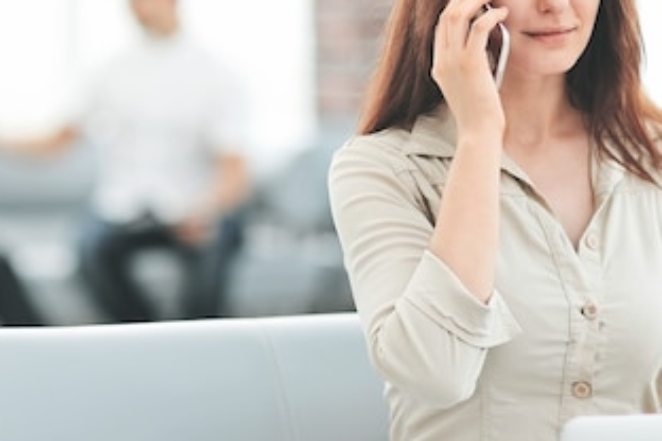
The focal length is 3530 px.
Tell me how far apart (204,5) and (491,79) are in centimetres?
1091

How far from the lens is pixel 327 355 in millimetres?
4609

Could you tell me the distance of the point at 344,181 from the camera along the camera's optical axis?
4.06 meters

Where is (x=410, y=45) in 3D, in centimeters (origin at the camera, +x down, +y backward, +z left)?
(-21, -419, -9)

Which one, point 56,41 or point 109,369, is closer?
point 109,369

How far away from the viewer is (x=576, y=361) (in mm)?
4018

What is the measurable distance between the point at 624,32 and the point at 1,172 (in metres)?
8.35

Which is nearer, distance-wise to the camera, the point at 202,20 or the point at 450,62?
the point at 450,62

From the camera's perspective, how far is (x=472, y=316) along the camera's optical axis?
3738 millimetres

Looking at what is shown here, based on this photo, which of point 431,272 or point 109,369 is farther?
point 109,369

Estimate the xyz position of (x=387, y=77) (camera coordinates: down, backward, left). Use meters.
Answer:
(-0.17, -4.23, -0.07)

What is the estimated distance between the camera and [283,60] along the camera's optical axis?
14.9 meters

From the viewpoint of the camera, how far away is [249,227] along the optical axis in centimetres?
1131

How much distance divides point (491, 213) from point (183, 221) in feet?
23.9

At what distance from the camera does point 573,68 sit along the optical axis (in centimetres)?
436

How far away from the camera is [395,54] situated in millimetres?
4213

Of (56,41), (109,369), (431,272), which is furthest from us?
(56,41)

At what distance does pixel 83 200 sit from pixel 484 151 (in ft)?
29.3

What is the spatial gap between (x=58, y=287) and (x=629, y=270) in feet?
23.4

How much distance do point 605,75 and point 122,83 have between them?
706 cm

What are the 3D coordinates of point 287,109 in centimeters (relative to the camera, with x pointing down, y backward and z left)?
(-47, -1500, 18)

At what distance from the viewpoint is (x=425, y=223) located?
4005 mm

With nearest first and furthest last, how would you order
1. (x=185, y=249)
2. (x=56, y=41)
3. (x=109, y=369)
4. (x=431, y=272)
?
1. (x=431, y=272)
2. (x=109, y=369)
3. (x=185, y=249)
4. (x=56, y=41)
